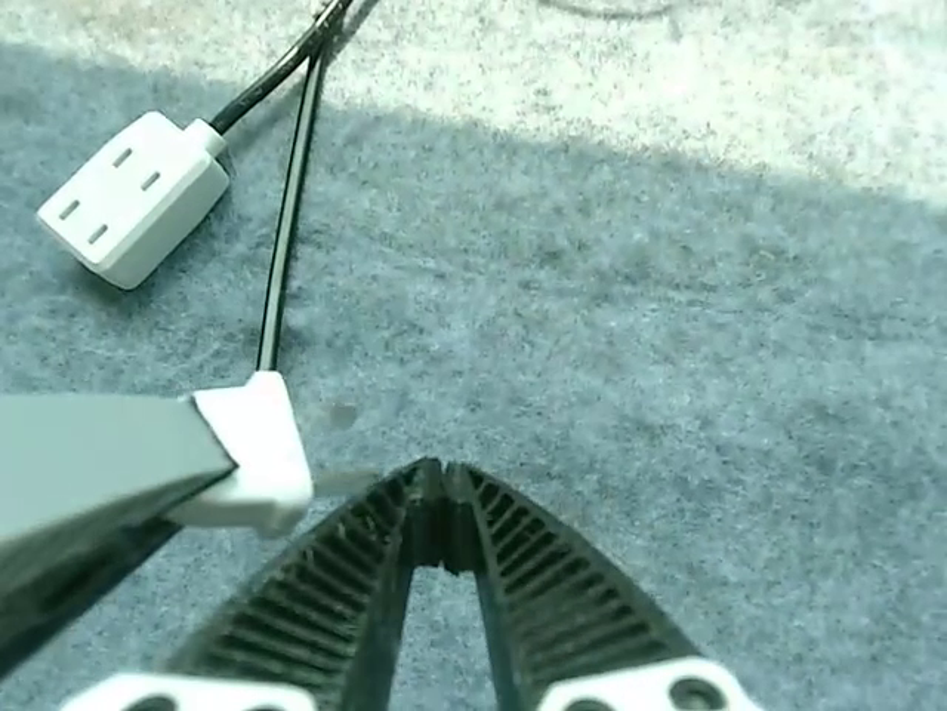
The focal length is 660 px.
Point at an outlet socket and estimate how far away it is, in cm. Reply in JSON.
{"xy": [133, 191], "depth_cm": 19.8}
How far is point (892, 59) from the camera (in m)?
0.226
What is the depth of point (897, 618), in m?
0.186
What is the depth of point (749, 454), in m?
0.195
